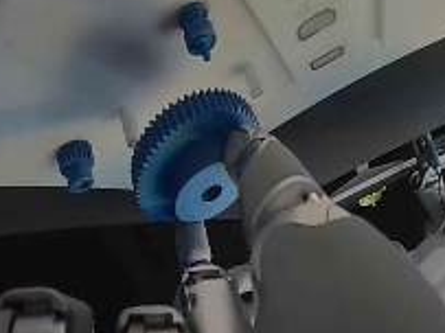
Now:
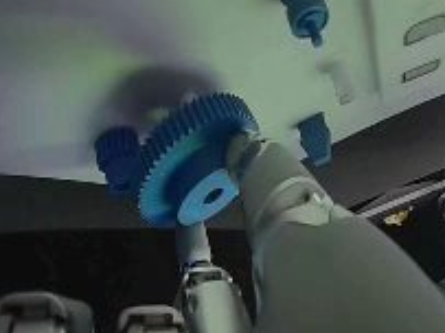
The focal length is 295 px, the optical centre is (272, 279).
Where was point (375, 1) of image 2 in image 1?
[258, 13]
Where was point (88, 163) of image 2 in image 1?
[54, 169]
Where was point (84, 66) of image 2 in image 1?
[43, 98]
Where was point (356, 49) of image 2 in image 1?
[261, 50]
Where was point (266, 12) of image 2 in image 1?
[173, 37]
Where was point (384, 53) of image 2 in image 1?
[284, 50]
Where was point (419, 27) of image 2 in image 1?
[308, 24]
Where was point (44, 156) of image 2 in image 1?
[19, 167]
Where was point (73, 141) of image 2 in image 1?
[41, 153]
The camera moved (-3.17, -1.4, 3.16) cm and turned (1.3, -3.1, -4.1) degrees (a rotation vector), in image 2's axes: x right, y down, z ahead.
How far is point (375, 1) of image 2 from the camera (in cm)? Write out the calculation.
Same point in image 1: (258, 13)
Lens distortion: too large to triangulate
Depth by eye ≈ 8.8 cm
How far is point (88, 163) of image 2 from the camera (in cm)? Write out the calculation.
Same point in image 1: (54, 169)
Lens distortion: too large to triangulate
Depth by eye ≈ 13.5 cm
